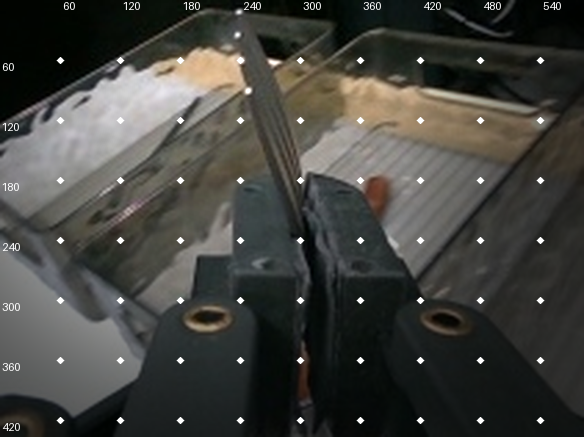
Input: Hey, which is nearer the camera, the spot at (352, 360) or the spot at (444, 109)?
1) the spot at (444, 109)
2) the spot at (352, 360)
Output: 2
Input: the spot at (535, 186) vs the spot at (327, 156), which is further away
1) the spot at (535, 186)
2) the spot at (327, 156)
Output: 2
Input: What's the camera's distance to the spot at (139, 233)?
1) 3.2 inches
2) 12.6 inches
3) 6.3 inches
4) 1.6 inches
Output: 2
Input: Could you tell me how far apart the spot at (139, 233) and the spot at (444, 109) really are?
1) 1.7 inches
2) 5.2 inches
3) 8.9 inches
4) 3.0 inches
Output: 3
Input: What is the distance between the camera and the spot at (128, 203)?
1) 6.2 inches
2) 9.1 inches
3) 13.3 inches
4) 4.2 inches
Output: 3
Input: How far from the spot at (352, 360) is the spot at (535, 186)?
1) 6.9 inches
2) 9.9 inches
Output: 2
